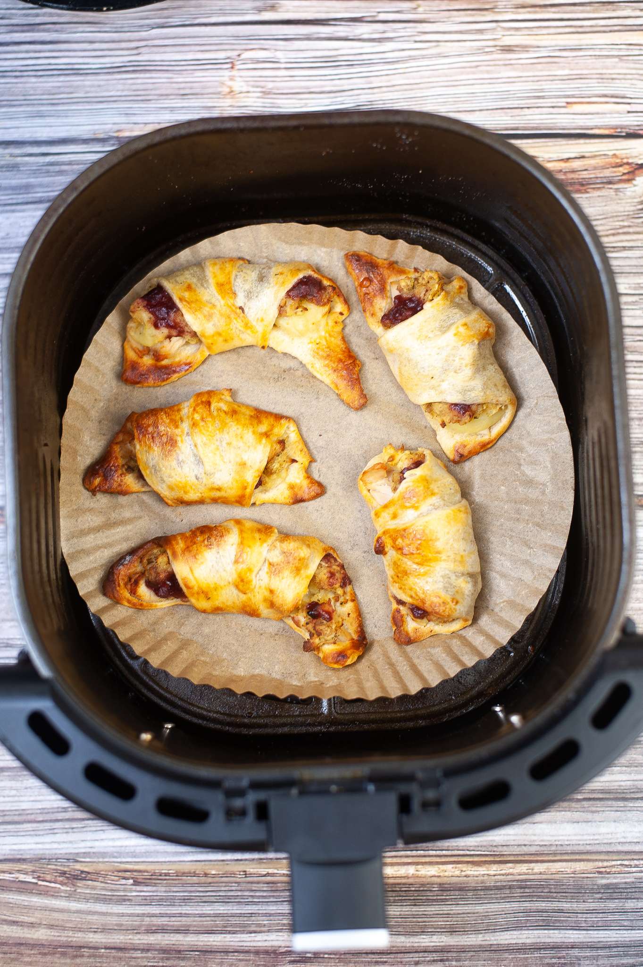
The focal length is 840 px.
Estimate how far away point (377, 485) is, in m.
0.333
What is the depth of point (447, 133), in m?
0.303
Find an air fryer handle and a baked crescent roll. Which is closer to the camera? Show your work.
Air fryer handle: at (336, 865), depth ~ 26.9 cm
Baked crescent roll: at (247, 582), depth ~ 32.7 cm
Compare the depths: 26.9 < 32.7
Closer: air fryer handle
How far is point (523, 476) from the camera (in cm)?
33.3
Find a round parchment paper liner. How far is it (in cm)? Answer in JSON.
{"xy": [338, 518], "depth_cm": 34.4}
